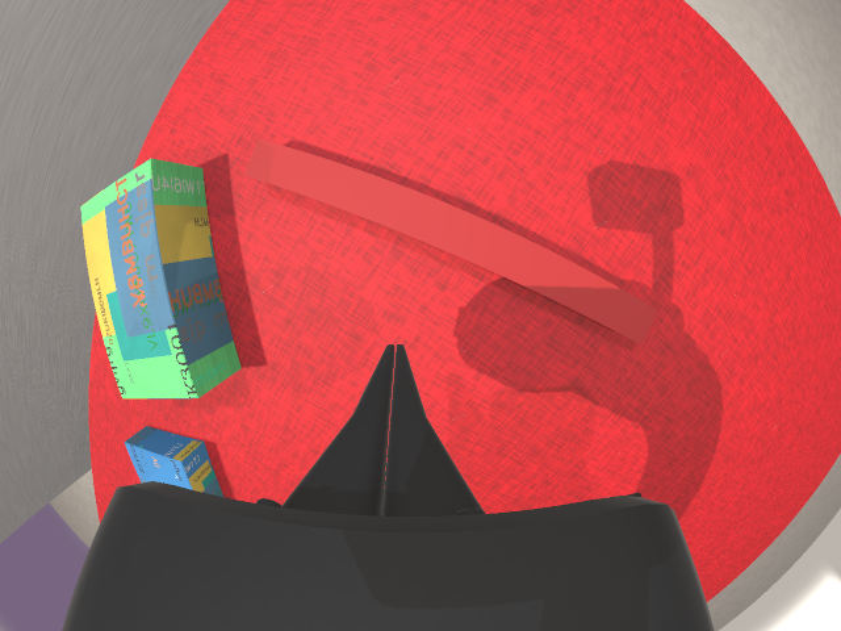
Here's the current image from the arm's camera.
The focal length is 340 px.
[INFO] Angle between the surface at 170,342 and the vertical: 90 degrees
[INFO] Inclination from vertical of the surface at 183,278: 0 degrees
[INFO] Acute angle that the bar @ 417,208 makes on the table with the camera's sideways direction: 23 degrees
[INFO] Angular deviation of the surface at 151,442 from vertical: 0 degrees
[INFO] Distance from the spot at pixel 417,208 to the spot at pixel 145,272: 0.16 m
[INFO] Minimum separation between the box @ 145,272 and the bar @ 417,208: 0.05 m
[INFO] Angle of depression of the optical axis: 76 degrees
